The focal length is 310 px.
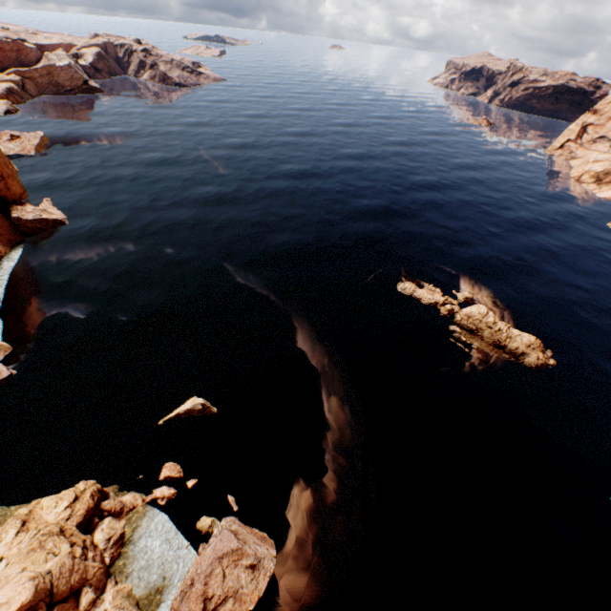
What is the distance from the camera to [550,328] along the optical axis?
35656 mm

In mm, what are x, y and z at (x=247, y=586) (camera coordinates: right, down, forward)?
(-3152, 15343, 16672)

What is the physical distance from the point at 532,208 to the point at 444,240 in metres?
26.9

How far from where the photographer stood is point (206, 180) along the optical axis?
186ft

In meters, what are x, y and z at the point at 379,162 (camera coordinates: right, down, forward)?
(17.39, -33.55, 71.81)

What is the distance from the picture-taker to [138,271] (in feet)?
121

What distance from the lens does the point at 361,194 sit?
5822 cm

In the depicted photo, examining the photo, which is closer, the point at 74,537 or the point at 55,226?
the point at 74,537

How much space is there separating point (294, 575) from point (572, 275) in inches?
2021

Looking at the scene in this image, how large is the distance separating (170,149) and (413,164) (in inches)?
2192

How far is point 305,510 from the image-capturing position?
67.9 ft

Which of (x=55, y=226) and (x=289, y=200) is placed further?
(x=289, y=200)

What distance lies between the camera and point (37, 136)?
201 ft

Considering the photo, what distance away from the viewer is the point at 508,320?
36.1 metres

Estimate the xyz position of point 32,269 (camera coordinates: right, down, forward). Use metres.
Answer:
(-31.64, -4.16, 35.47)

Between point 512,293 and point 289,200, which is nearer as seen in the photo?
point 512,293

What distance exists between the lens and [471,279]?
4144cm

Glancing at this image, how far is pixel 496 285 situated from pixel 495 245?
1121cm

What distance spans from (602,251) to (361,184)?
4213cm

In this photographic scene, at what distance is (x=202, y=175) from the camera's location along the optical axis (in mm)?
58406

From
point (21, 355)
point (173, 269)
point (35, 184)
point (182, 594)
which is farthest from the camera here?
point (35, 184)

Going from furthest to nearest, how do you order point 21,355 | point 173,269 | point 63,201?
point 63,201
point 173,269
point 21,355

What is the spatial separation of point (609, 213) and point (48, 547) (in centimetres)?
9285
